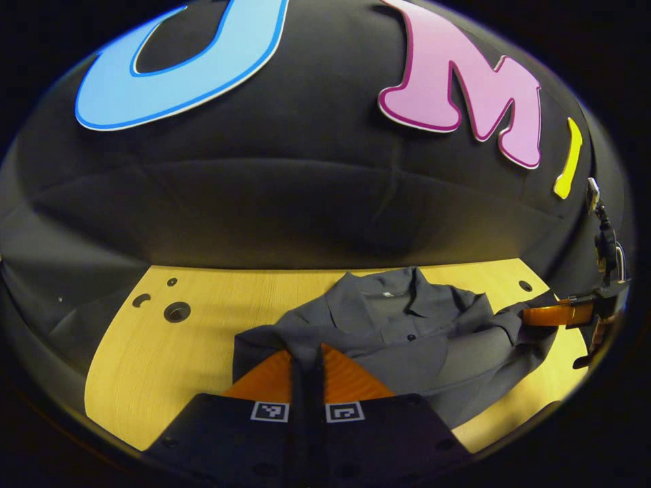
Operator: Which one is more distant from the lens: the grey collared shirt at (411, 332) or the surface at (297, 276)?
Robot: The farther one is the surface at (297, 276).
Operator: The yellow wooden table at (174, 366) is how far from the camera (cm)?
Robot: That's 21.3 cm.
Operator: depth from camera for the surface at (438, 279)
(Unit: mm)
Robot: 430 mm from the camera.
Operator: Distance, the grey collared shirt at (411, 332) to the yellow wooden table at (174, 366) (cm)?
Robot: Looks like 37.6 cm.
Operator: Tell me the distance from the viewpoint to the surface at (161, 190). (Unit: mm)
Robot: 226 mm, roughly.
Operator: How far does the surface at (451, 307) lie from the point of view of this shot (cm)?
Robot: The surface at (451, 307) sits about 35.7 cm away.
